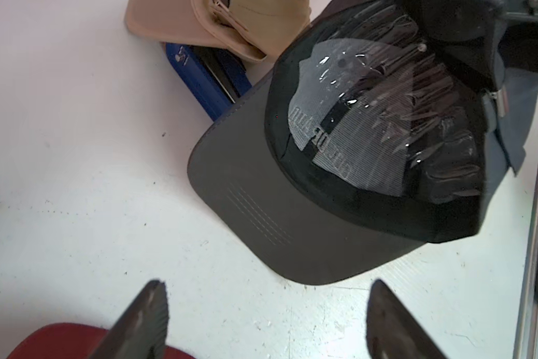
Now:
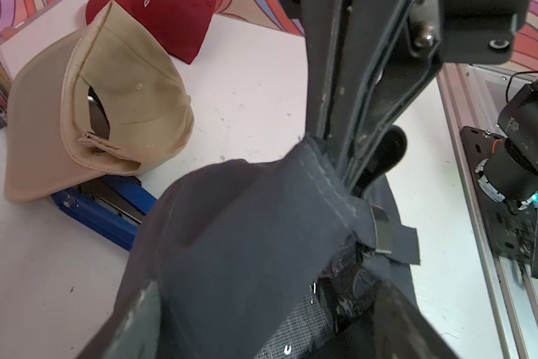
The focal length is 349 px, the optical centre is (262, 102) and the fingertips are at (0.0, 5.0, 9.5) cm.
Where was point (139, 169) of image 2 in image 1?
[261, 59]
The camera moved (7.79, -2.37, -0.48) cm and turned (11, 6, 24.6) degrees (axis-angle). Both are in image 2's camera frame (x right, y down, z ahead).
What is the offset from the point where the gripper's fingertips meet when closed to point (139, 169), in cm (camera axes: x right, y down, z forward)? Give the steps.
Same point in image 1: (261, 59)
Lens distortion: small
Without the rotation = (261, 59) rotated by (-11, -6, -24.6) degrees = (222, 136)
Shift in x = 222 - 139 = 83 px
Pixels from centre = 222 - 262 = -40 px
Depth = (focal length * move right - pixels from centre * move ahead) / shift = (349 * 7.79 - (-40) * (-0.48)) / 83 = (2718.71 - 19.2) / 83 = 2699.51 / 83 = 32.5 cm
Right of the camera: about -11.5 cm
Down from the camera: about 5.9 cm
Offset = (right, down, depth) - fingertips = (-11.5, 5.9, 32.5) - (0.0, 5.0, 9.5) = (-11.5, 0.9, 23.0) cm
Would closing now pinch that exact spot? no
